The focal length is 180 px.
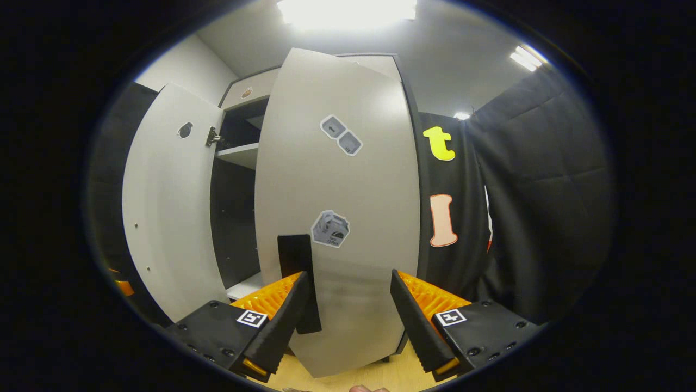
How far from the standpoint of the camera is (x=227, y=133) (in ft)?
1.160

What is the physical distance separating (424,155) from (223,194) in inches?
19.67

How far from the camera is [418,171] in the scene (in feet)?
0.855

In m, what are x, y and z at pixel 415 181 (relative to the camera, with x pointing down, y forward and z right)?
(-0.035, 0.259, 0.105)

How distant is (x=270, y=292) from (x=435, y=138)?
3.732ft

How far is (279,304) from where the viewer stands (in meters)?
0.091

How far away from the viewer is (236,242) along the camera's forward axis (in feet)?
1.414

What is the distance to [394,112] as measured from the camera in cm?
26.7

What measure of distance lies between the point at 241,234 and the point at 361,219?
1.380 ft

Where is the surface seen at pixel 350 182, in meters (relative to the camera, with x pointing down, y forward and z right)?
(-0.029, 0.243, 0.001)

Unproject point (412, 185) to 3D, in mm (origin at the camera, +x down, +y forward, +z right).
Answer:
(-27, 258, 100)

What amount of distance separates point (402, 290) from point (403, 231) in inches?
5.77

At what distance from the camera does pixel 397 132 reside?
26.3 centimetres

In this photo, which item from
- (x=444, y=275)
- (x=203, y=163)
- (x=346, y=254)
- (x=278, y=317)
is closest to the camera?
(x=278, y=317)

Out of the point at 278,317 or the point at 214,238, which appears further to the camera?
the point at 214,238

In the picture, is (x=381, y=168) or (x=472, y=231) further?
(x=472, y=231)

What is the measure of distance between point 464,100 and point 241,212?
1.561 metres

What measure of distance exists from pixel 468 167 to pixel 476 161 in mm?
93

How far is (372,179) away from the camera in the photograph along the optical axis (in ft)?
0.815

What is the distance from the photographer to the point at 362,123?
0.832 feet

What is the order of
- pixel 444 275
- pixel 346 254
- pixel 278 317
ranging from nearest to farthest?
pixel 278 317
pixel 346 254
pixel 444 275

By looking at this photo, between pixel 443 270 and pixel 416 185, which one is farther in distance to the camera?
pixel 443 270

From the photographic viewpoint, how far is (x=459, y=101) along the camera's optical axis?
2.977 feet
